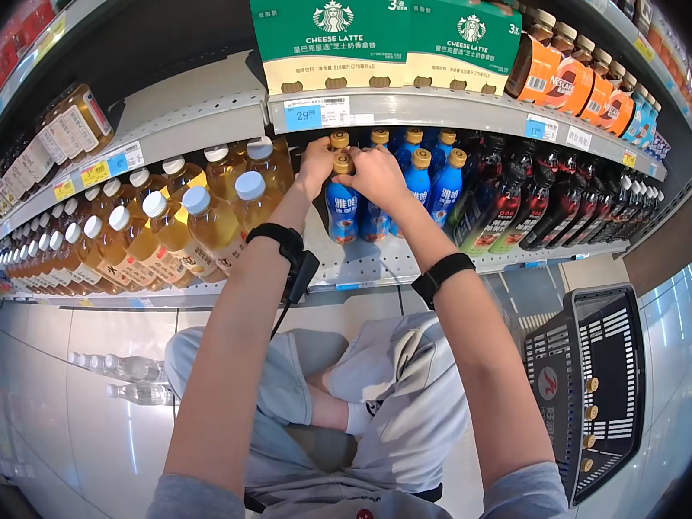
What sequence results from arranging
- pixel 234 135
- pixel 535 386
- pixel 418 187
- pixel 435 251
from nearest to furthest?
pixel 435 251
pixel 234 135
pixel 418 187
pixel 535 386

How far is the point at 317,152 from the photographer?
0.370 m

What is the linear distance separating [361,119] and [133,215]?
413 mm

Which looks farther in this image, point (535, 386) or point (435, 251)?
point (535, 386)

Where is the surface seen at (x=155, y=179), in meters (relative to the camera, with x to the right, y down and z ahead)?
(-0.350, -0.149, 0.383)

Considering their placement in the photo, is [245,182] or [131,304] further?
[131,304]

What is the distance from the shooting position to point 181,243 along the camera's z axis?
0.390m

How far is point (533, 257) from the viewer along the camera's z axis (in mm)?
561

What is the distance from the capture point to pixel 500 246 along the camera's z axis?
52.6cm

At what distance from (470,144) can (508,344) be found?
0.428 m

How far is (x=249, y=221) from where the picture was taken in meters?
0.367

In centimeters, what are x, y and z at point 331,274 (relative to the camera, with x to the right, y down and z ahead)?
(-2.9, 2.9, 53.5)

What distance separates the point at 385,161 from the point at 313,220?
0.912ft

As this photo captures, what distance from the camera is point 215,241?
0.394m

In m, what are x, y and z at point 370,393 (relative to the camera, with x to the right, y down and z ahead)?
(0.046, 0.243, 0.439)

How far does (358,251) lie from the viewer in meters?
0.558

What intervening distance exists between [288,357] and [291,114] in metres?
0.410

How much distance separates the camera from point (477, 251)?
0.522 m

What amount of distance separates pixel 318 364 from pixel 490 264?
0.463 m

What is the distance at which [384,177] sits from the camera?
1.084ft

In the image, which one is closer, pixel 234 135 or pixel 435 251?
pixel 435 251

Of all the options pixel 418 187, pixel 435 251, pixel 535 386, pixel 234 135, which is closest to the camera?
pixel 435 251

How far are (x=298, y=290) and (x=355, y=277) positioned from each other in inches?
9.02
